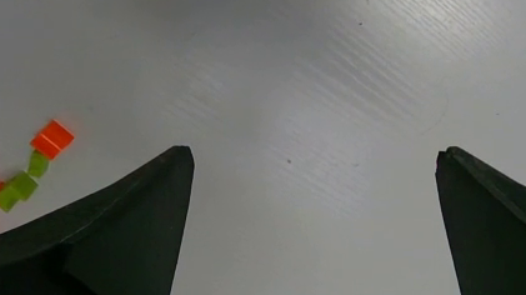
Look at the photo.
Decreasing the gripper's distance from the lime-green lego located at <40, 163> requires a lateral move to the left.
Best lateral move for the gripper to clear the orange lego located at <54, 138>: right.
